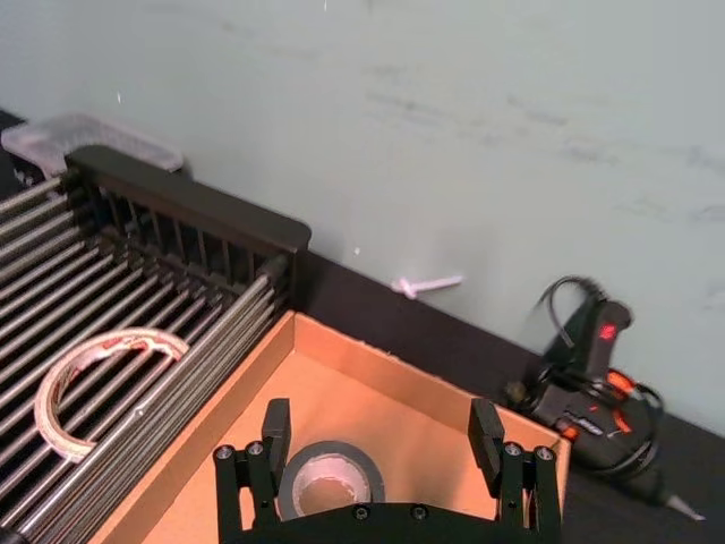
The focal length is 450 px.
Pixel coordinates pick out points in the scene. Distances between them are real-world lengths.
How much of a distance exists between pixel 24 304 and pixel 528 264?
0.383 metres

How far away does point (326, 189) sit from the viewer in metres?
0.392

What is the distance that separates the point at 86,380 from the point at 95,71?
341 mm

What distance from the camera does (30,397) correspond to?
28.5 centimetres

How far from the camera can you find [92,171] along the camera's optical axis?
345 millimetres

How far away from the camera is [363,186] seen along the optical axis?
37.1 cm

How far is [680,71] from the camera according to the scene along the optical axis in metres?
0.231

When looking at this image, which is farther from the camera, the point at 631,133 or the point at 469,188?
the point at 469,188

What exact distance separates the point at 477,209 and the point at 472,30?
0.119 meters

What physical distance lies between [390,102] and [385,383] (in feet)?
0.657

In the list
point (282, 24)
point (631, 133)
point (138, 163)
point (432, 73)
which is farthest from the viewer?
point (138, 163)

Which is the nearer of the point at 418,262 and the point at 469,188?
the point at 469,188

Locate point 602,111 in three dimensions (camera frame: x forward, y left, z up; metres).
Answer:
(0.258, -0.138, 0.098)

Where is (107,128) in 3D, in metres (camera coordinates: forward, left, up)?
(0.468, 0.274, 0.159)

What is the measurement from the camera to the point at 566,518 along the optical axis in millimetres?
274

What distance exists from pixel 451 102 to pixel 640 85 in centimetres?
10.9

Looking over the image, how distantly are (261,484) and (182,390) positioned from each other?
0.115 meters

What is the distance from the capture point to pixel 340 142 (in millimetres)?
358

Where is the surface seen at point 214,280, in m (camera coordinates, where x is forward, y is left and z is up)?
(0.360, 0.122, -0.001)

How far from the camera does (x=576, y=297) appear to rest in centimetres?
33.5

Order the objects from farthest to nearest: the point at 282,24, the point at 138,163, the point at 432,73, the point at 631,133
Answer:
1. the point at 138,163
2. the point at 282,24
3. the point at 432,73
4. the point at 631,133

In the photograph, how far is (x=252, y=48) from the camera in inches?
13.76

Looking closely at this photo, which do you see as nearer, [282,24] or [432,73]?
[432,73]
